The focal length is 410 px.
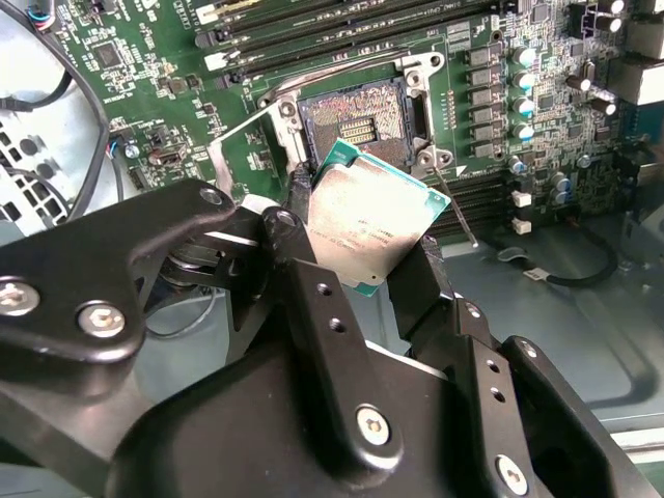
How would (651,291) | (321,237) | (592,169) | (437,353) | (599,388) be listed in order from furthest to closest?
1. (592,169)
2. (651,291)
3. (599,388)
4. (321,237)
5. (437,353)

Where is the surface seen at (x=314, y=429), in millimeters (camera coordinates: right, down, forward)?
(-3, 29, 66)

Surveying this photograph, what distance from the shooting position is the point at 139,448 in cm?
5.3

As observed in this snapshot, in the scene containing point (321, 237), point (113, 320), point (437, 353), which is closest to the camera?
point (113, 320)

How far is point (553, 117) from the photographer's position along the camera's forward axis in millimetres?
232

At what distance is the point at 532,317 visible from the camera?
0.220 meters

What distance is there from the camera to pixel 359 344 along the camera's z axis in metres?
0.079

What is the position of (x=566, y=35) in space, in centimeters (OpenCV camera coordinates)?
(12.2, -10.9, 20.9)

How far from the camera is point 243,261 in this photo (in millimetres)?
117

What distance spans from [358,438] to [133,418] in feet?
0.110

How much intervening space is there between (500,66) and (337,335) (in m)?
0.199

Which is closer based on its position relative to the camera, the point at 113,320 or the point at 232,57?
the point at 113,320

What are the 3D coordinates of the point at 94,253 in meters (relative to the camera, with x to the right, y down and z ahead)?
(-0.042, 0.001, 0.073)

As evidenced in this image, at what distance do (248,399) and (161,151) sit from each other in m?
0.207

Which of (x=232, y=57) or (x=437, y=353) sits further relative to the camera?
(x=232, y=57)

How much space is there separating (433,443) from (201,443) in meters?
0.041

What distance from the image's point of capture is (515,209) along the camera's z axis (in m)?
0.254

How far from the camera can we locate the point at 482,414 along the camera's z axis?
0.077 meters

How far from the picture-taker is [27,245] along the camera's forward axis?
68 mm

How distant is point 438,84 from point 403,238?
0.120 metres

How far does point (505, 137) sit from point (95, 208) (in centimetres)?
27.2

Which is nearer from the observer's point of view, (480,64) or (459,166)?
(480,64)

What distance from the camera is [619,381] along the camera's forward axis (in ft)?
0.581
